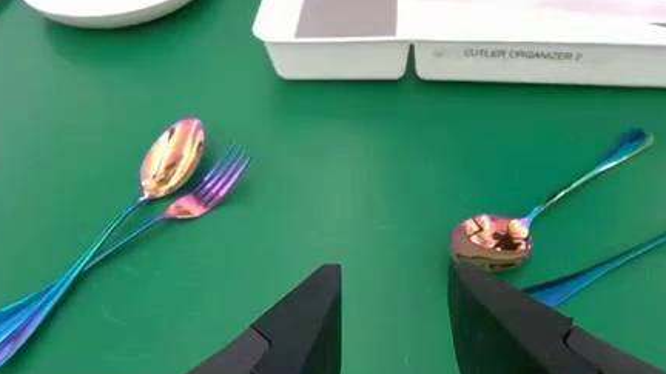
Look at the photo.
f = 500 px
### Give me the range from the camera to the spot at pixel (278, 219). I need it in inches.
Roughly 13.5in from the viewpoint.

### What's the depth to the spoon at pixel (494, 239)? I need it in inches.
About 11.7in.

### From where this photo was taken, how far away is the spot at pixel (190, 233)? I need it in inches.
It's about 13.3in away.

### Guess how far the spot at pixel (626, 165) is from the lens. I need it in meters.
Approximately 0.359m.

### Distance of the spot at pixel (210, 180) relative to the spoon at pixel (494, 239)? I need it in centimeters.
Roughly 19.8cm in a straight line.

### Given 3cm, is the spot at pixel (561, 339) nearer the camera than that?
No.

